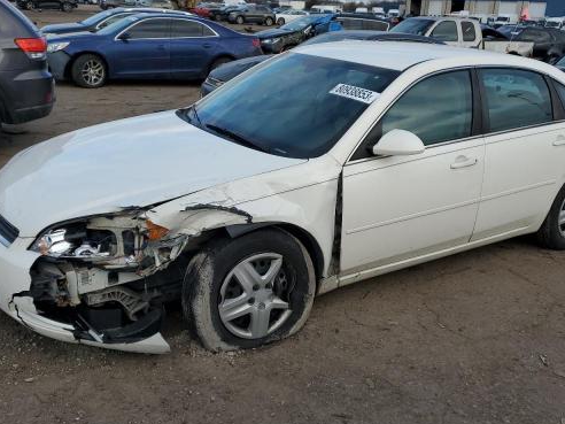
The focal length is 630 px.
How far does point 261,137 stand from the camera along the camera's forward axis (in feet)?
12.4

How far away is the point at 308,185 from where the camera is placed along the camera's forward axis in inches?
132

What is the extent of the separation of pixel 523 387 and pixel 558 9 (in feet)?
250

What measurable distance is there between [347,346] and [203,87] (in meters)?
6.47

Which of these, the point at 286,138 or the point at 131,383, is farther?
the point at 286,138

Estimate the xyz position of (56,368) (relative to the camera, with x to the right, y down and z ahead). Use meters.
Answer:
(-1.14, 0.79, 3.19)

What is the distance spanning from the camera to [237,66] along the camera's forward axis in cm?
973

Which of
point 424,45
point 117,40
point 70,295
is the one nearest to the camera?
point 70,295

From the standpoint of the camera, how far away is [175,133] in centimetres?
396

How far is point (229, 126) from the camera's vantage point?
13.2ft

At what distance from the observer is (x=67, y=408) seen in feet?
9.56

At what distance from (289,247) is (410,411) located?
1.01 metres

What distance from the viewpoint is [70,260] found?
2.96 m

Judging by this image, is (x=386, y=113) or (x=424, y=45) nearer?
(x=386, y=113)

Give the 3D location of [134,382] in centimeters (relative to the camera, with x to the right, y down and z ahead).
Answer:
(-73, 84, 313)

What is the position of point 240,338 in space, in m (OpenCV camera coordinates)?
(-0.22, 0.67, 3.35)

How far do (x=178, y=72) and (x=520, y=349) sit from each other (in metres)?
11.0

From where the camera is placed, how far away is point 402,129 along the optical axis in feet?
12.3

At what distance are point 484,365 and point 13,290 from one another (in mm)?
2463

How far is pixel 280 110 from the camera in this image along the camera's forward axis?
3.98m

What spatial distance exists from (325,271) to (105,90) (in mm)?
9954

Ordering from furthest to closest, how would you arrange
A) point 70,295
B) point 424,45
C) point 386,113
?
point 424,45 → point 386,113 → point 70,295

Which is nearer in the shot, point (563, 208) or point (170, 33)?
point (563, 208)
